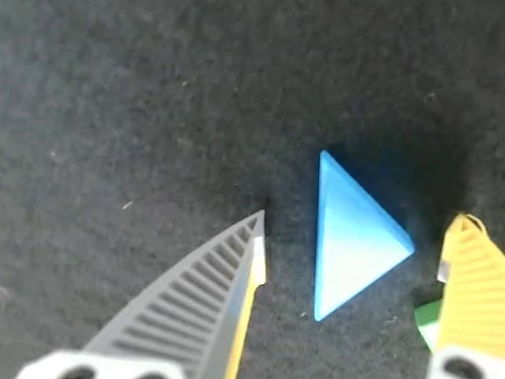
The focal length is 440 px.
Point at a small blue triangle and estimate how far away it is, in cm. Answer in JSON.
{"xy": [354, 241], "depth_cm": 10.9}
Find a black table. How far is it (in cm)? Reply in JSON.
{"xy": [187, 45], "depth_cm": 10.0}
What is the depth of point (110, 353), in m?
0.079
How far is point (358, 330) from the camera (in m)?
0.130
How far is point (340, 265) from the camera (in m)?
0.112
